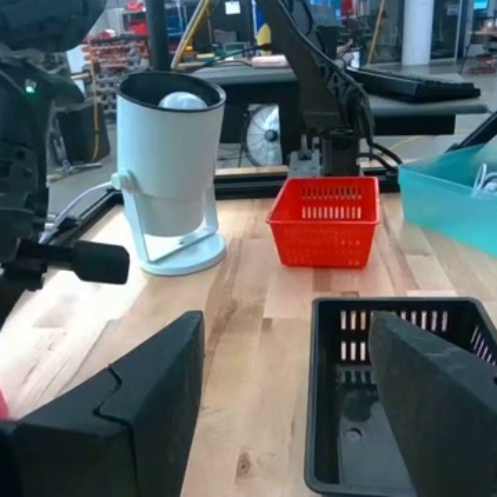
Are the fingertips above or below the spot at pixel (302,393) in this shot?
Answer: above
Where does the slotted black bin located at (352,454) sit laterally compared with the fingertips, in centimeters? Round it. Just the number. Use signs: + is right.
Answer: 5
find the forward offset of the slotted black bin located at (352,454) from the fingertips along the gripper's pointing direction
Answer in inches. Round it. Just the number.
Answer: 4
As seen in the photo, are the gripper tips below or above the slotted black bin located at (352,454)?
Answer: above
